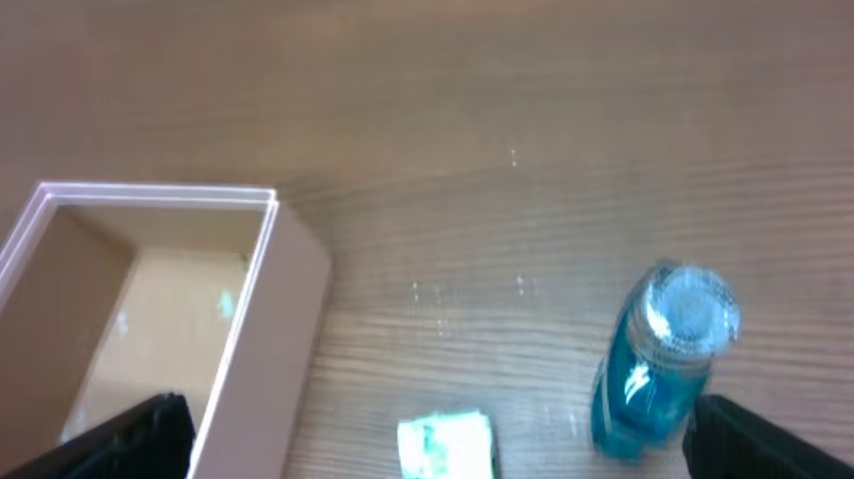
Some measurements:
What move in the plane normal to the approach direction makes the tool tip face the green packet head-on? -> right 0.3 inches and down 6.6 inches
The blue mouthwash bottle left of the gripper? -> nope
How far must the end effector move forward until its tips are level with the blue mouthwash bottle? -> about 2.8 inches
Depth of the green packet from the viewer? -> about 11.9 inches
